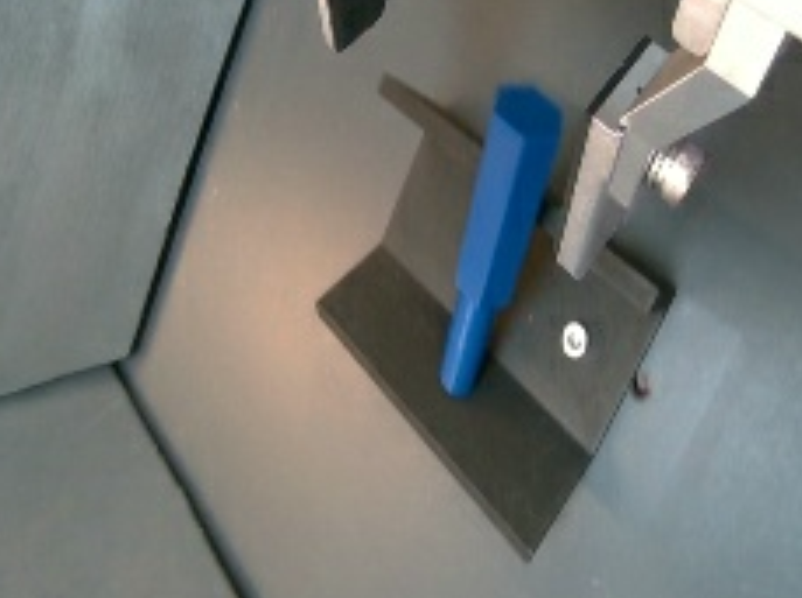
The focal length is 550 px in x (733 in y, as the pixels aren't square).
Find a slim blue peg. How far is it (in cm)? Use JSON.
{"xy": [527, 127], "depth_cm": 15.2}
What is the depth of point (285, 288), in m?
0.306
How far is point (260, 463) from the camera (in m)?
0.309
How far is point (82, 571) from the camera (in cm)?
31.1
